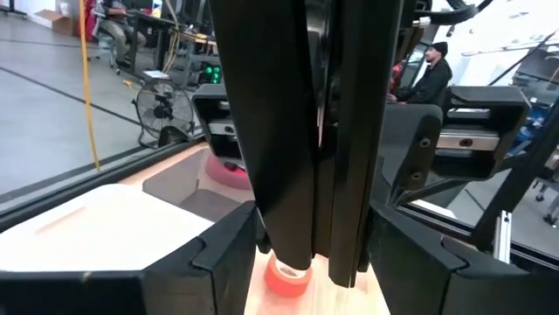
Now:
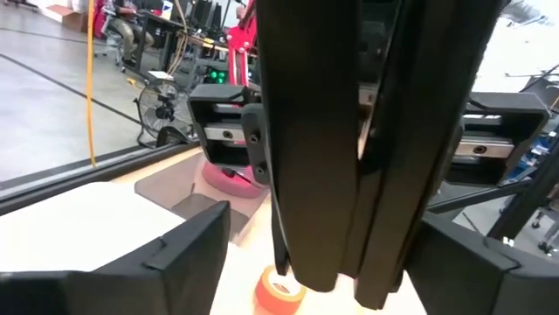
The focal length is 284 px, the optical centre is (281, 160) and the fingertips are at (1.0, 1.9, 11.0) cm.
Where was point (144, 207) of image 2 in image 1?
[153, 205]
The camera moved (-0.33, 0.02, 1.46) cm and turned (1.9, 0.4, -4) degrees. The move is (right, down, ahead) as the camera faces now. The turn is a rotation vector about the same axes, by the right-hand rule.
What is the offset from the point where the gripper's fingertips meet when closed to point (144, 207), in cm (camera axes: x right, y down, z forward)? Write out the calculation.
In image 1: (153, 205)
Lens distortion: small
With the camera's turn undone = (153, 205) rotated by (-1.9, -0.4, 4) degrees = (147, 206)
Parallax in x = 147 - 144 = 3 px, too small to triangulate
Depth by eye ≈ 31.6 cm
Right of the camera ≈ -15.4 cm
Down from the camera ≈ 5.3 cm
Offset = (right, down, depth) - fingertips = (-15.4, 5.3, 31.6) - (1.0, 1.9, 11.0) = (-16.4, 3.4, 20.6) cm
Between the fingers? no
